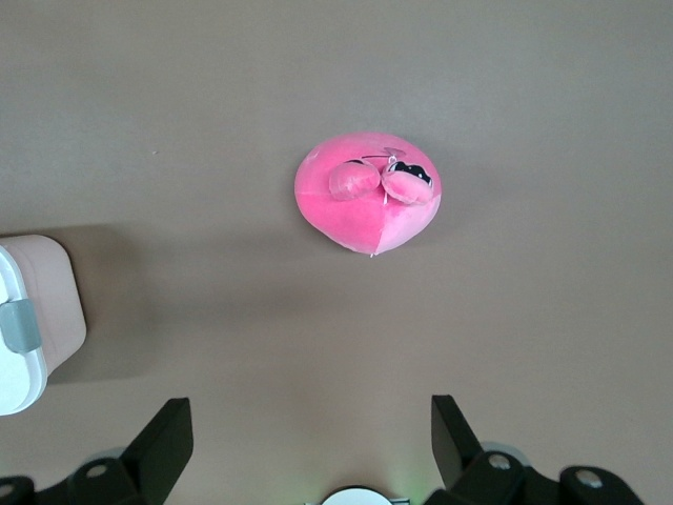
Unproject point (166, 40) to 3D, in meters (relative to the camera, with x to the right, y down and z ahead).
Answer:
(-0.240, -0.297, 0.561)

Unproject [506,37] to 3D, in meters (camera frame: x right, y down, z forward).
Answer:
(0.229, -0.296, 0.551)

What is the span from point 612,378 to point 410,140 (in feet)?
1.666

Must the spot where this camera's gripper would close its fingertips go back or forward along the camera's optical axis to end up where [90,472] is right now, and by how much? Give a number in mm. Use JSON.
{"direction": "back", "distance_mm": 62}

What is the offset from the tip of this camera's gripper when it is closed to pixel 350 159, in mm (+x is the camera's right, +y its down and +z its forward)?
(24, -169, 304)

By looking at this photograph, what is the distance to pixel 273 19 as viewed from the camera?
552mm

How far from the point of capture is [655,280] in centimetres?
62.1

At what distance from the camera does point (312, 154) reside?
1.699 ft

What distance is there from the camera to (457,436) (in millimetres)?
120

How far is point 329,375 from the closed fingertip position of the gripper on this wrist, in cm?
52.3

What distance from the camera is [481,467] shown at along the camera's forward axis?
103 mm

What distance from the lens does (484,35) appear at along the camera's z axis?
0.551 m

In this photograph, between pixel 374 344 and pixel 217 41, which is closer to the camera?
pixel 217 41

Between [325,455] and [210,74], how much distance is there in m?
0.636

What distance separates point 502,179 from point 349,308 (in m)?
0.300

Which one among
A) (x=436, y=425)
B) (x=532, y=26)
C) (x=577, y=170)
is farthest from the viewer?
(x=577, y=170)

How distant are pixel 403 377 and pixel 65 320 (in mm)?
519

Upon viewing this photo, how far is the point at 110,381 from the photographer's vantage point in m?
0.679

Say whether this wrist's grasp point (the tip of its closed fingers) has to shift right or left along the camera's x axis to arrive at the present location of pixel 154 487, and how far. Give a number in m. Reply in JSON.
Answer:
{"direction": "left", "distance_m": 0.045}

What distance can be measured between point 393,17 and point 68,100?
47.6 centimetres

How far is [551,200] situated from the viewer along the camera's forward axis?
1.962ft

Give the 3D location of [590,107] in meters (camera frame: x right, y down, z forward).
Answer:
(0.355, -0.206, 0.568)

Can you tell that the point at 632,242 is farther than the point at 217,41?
Yes

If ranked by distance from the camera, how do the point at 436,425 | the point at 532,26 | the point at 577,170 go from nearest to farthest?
the point at 436,425
the point at 532,26
the point at 577,170

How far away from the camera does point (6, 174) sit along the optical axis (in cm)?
60.5

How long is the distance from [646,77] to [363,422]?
0.666 metres

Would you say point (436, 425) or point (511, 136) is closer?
point (436, 425)
